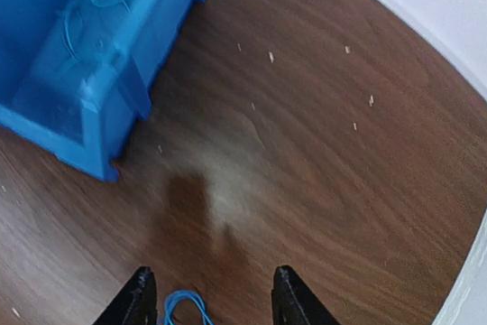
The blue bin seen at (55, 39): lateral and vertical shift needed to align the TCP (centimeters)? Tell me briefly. The move is 16.1 cm to the left and 4.9 cm up.
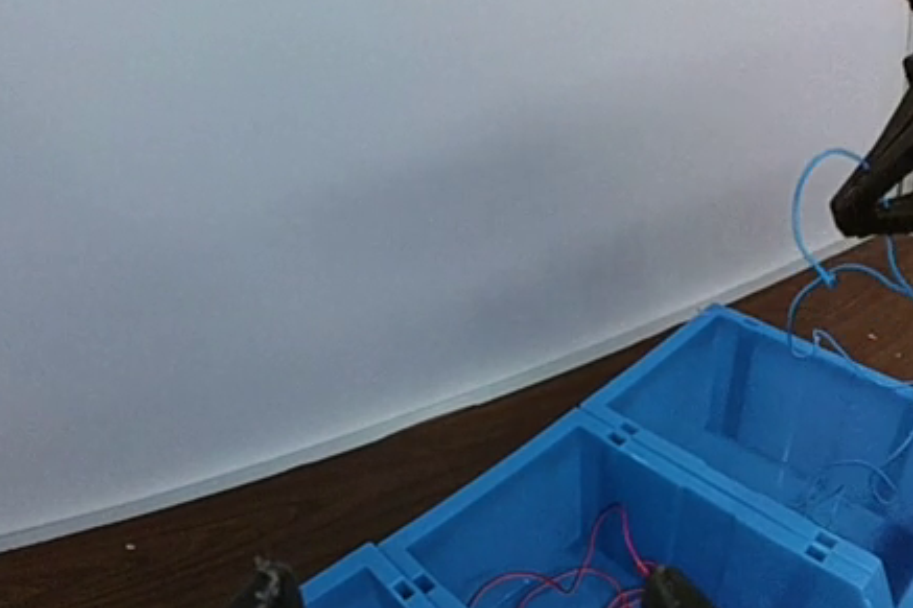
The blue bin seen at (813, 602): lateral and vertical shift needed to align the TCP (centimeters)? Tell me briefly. The move is 17.9 cm to the right and 20.8 cm down.
